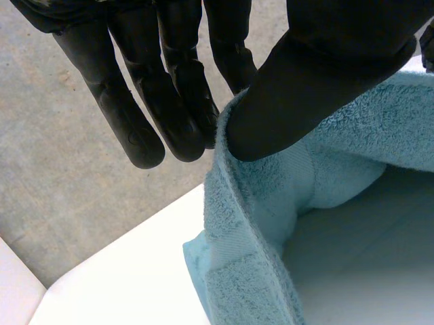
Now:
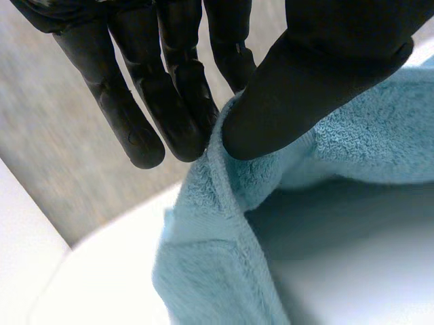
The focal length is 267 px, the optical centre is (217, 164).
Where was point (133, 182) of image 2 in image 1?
[104, 223]
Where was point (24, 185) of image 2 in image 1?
[1, 234]
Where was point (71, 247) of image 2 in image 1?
[47, 288]
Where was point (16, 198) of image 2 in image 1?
out of view
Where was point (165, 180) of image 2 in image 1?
[133, 219]
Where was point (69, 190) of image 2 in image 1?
[44, 235]
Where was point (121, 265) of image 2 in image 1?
[92, 303]
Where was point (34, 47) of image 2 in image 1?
[11, 112]
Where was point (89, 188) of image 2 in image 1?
[63, 232]
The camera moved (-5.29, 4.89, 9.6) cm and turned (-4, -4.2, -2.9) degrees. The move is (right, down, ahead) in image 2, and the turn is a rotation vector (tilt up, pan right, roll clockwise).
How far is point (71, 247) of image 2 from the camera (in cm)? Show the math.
In image 1: (47, 288)
Lens distortion: small
Without the rotation = (47, 288) rotated by (4, 4.2, 2.9) degrees = (72, 254)
Shift in y = 254 - 247 = 7 px, too small to triangulate
Depth by eye: about 58.9 cm
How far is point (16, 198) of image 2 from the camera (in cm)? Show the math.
In image 1: out of view, so can't triangulate
Depth by eye: about 50.8 cm
